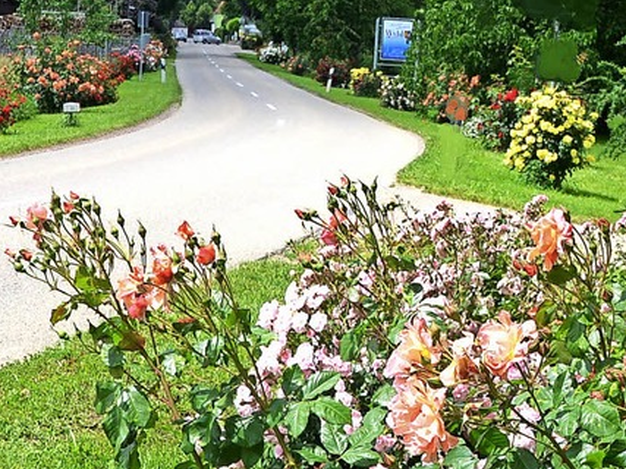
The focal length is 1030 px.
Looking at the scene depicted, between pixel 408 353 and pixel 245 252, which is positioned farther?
pixel 245 252

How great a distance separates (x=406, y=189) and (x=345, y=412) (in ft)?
36.2

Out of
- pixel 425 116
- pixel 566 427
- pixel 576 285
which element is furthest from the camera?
pixel 425 116

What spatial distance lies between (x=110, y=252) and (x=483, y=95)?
70.7 ft

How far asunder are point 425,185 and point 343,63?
27506 mm

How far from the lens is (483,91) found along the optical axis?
2271 centimetres

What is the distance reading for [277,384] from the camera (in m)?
2.22

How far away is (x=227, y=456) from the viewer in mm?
2003

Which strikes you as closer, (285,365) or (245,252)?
(285,365)

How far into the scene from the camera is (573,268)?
6.17 ft

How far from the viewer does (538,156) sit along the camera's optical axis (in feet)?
44.2

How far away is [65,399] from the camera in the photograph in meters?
4.61

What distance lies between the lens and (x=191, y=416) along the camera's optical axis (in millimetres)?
2768

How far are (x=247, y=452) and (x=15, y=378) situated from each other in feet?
10.8

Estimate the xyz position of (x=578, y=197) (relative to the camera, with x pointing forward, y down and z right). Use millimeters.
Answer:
(13203, -478, 3386)

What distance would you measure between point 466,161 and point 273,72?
115 ft

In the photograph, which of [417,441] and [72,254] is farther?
[72,254]

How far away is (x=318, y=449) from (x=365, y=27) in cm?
3945

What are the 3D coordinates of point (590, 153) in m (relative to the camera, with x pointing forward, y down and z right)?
(18.50, -1.46, 4.96)

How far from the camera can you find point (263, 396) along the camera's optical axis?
2.09 metres

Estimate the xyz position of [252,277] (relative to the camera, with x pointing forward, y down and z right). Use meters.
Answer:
(7.38, 0.31, -0.43)

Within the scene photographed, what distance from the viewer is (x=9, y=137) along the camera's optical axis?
16862 millimetres

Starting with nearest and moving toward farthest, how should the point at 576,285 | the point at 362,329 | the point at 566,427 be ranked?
1. the point at 566,427
2. the point at 576,285
3. the point at 362,329
